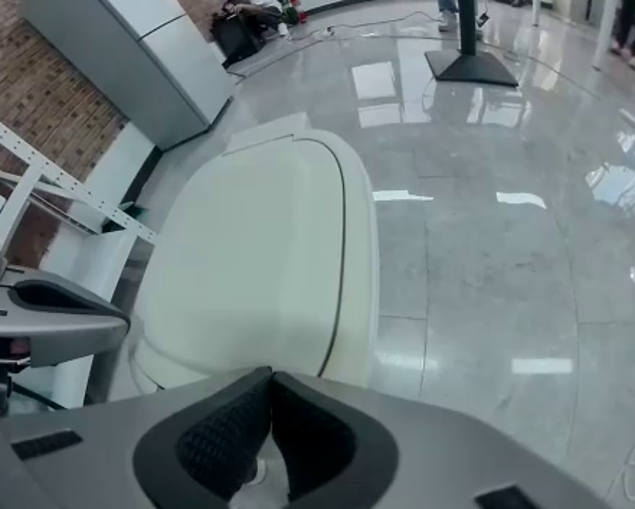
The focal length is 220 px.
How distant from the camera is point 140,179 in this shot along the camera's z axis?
1181 mm

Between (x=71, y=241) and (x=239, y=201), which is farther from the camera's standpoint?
(x=71, y=241)

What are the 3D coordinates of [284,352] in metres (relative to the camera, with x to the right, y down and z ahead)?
(-0.018, 0.056, 0.117)

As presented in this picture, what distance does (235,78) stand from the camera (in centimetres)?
153.6

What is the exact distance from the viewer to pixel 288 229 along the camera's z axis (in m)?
0.14

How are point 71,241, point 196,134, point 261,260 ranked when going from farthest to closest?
point 196,134, point 71,241, point 261,260

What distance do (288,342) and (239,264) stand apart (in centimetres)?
6.2

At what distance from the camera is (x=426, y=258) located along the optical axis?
52.0 cm

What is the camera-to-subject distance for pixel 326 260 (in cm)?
13.3

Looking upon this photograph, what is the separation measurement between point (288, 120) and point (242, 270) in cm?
18.1

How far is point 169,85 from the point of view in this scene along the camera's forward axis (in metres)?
0.85

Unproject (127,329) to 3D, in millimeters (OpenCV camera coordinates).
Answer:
(-151, 61, 128)

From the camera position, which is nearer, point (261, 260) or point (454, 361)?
point (261, 260)

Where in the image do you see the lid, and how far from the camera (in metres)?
[257, 257], 0.141 metres

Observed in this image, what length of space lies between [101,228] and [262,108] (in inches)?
47.05

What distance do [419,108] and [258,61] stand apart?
179.3cm

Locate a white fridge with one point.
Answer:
(127, 20)

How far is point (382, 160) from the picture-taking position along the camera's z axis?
2.244ft

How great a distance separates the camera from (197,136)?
122.6cm
